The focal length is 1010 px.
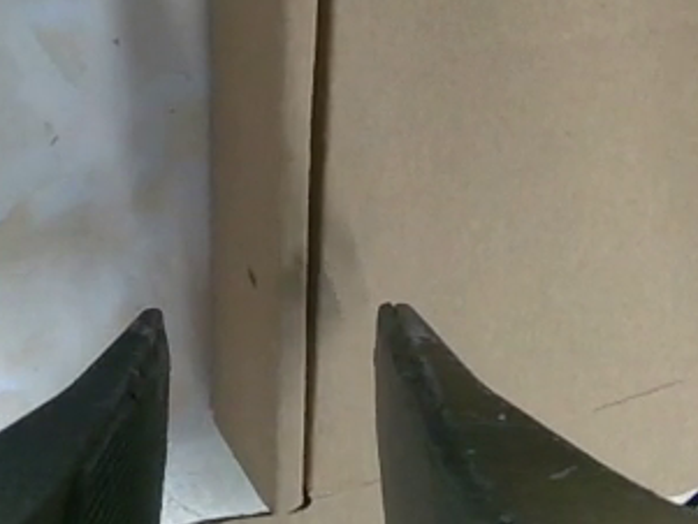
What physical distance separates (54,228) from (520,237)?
78 millimetres

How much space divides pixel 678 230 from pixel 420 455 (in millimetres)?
105

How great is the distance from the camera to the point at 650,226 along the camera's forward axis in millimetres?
188

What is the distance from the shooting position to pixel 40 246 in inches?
6.42

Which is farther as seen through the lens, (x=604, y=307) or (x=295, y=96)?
(x=604, y=307)

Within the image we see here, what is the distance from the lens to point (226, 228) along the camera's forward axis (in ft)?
0.550

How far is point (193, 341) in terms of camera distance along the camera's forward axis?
0.186m

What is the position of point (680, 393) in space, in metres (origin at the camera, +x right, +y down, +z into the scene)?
(0.068, 0.027, 0.214)

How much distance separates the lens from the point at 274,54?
13.8 centimetres

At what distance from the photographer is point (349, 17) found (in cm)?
13.7

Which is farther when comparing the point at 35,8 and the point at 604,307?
the point at 604,307

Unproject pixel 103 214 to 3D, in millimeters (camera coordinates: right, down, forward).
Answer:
(-42, -8, 166)

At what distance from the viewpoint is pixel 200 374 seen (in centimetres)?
19.0

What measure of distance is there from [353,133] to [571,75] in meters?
0.041

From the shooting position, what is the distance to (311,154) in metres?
0.145

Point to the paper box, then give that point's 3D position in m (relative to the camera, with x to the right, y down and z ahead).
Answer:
(671,38), at (0.054, -0.038, 0.172)

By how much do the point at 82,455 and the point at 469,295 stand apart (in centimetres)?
9.4
